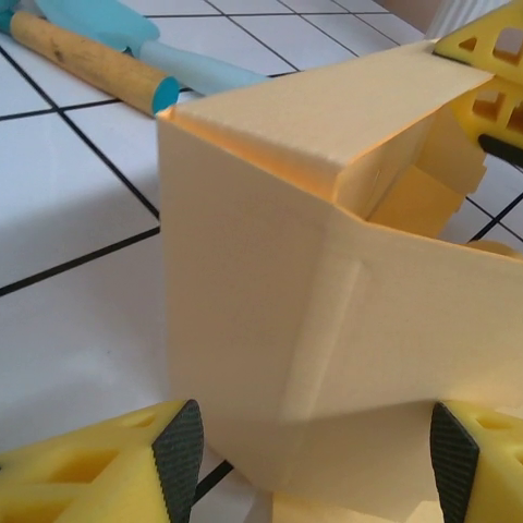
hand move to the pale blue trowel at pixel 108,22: Left: 14 cm, then up: 9 cm, then forward: 27 cm.
